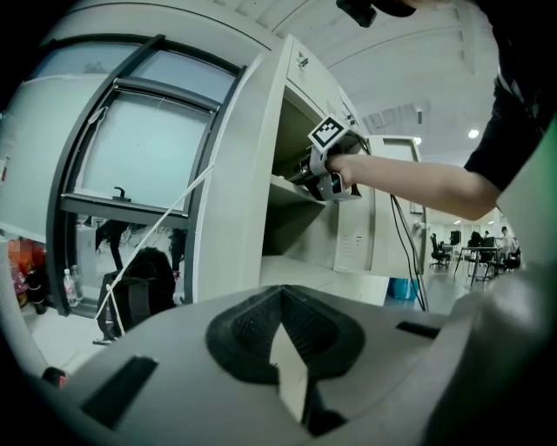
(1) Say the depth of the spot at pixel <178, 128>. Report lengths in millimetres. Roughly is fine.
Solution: 634 millimeters
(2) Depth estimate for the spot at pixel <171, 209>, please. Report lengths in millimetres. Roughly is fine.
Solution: 407 millimeters
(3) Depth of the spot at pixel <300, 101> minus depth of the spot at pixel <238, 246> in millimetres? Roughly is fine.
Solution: 81 millimeters
